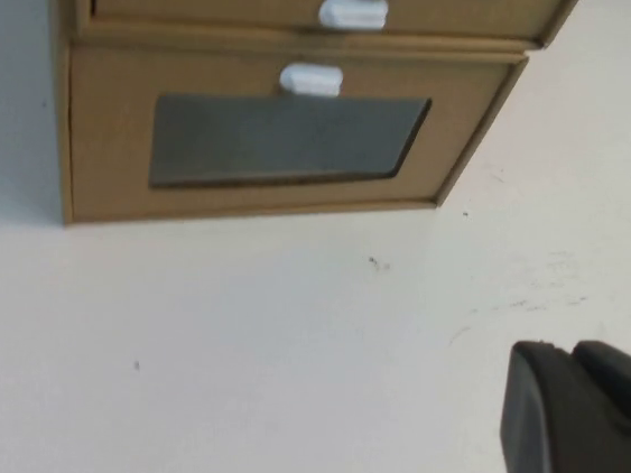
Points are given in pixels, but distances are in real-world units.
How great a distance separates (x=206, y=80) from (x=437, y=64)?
0.405 feet

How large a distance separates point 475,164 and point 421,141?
12.4 cm

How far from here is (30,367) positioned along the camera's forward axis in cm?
36.5

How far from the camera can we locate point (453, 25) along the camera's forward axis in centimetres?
34.7

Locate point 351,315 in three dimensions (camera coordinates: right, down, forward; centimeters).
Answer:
(2.2, 4.9, 42.3)

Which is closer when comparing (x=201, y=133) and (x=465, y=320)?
(x=201, y=133)

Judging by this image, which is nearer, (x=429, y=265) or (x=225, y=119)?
(x=225, y=119)

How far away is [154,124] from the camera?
1.168 ft

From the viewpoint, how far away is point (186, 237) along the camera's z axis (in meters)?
0.43

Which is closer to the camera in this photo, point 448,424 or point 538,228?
point 448,424

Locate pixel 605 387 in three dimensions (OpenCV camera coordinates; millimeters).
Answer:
(42, 22, 99)

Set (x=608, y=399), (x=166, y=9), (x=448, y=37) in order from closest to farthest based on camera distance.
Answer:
1. (x=608, y=399)
2. (x=166, y=9)
3. (x=448, y=37)

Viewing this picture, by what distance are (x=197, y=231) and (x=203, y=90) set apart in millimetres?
116

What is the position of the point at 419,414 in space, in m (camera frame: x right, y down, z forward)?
(0.060, 0.102, 0.390)

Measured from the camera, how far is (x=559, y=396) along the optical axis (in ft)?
0.31

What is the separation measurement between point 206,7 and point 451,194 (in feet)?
0.84

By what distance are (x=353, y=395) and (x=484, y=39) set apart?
8.12 inches

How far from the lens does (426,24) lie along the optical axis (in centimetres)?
34.3

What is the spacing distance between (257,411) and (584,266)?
0.26m

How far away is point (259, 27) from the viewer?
32.0 centimetres

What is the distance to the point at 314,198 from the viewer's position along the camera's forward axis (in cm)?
44.4

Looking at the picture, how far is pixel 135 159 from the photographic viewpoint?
1.231 feet

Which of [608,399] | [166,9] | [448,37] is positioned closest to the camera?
[608,399]
